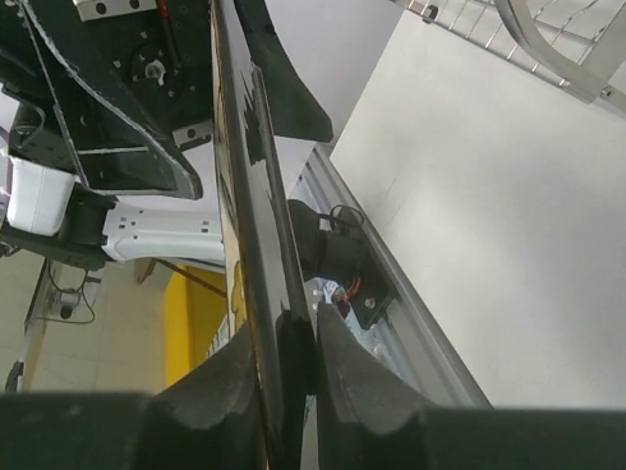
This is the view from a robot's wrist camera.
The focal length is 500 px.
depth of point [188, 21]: 11.6 in
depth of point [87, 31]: 9.5 in
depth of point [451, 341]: 19.3 in
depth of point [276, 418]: 3.7 in
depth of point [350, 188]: 30.0 in
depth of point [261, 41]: 11.7 in
